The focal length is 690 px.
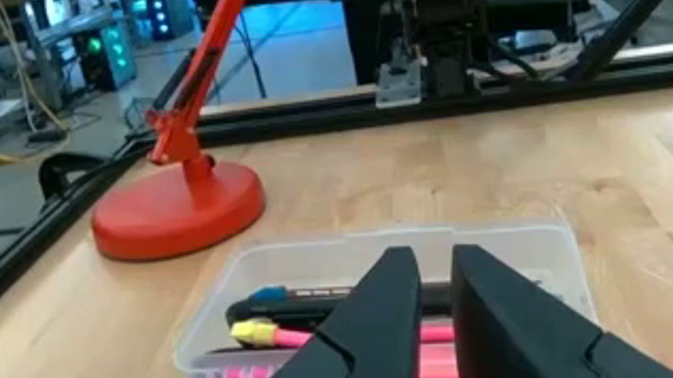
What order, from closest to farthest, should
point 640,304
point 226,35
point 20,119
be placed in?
point 640,304 < point 226,35 < point 20,119

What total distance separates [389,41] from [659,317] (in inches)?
32.16

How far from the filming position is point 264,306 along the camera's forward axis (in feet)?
1.369

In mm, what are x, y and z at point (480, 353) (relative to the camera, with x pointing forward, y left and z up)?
(88, -18, -21)

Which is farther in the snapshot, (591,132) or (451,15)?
(451,15)

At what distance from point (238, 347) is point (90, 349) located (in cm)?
10.7

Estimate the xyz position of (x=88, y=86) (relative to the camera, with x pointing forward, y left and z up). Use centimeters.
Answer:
(479.3, 171.8, 71.8)

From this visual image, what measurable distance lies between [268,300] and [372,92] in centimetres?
46.3

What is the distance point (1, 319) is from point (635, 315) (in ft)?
1.426

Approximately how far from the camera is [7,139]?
4196 mm

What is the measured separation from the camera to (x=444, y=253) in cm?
46.3

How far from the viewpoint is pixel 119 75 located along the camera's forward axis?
479.7 centimetres

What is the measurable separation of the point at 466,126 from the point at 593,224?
256 millimetres

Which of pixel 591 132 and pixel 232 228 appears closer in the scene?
pixel 232 228

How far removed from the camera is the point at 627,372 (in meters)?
0.065

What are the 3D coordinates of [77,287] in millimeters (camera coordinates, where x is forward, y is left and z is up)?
(544, 200, -76)

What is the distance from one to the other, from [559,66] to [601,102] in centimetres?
7.2

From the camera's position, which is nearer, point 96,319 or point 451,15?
point 96,319

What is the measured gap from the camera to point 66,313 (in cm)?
50.8

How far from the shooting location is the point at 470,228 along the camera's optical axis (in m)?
0.463

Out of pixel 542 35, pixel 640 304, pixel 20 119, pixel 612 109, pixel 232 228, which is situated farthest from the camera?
pixel 20 119

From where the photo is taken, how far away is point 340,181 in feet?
2.126

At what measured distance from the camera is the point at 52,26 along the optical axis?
4.491 m
